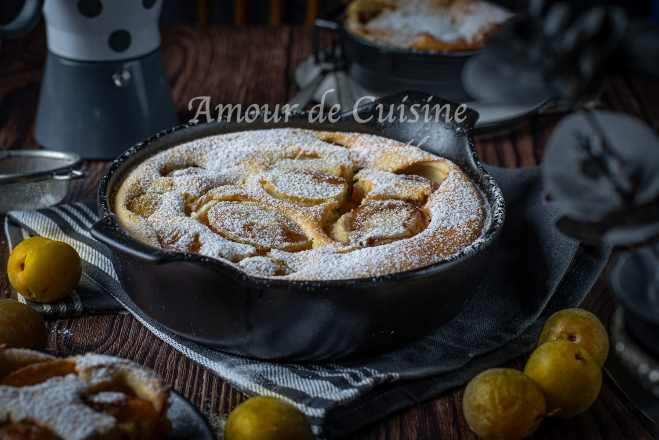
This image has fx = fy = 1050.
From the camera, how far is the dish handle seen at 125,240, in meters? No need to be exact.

0.57

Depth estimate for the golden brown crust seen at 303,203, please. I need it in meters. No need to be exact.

0.67

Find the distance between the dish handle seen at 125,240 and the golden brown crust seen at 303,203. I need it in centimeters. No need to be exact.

14

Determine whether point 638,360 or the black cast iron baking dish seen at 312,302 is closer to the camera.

point 638,360

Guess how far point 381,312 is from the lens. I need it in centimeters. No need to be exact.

58

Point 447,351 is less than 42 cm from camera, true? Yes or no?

no

